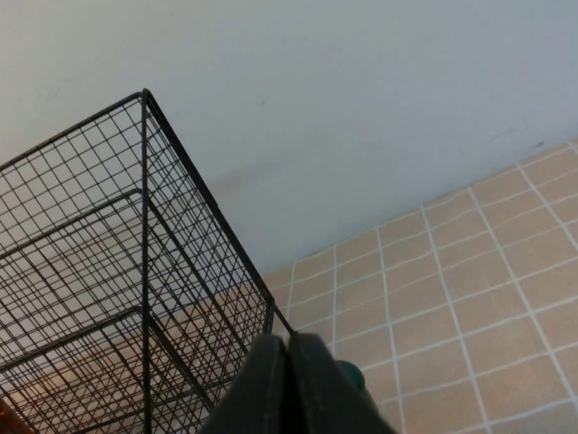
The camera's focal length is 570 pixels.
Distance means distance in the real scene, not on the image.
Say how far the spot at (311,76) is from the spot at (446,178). 0.171 m
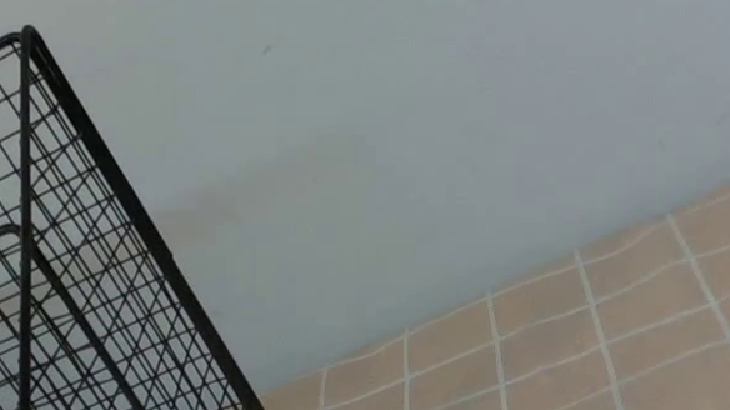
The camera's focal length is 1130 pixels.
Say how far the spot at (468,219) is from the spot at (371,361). 0.094 m
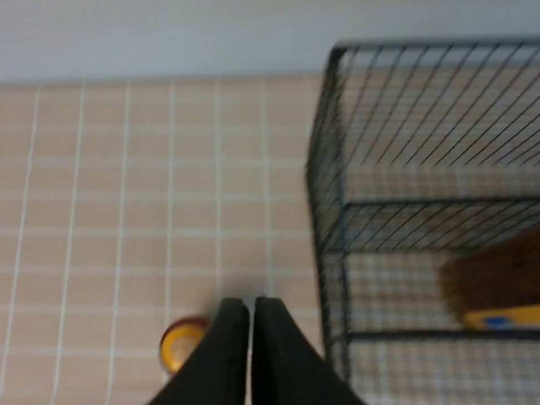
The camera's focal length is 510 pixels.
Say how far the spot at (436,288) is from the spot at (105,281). 0.310 m
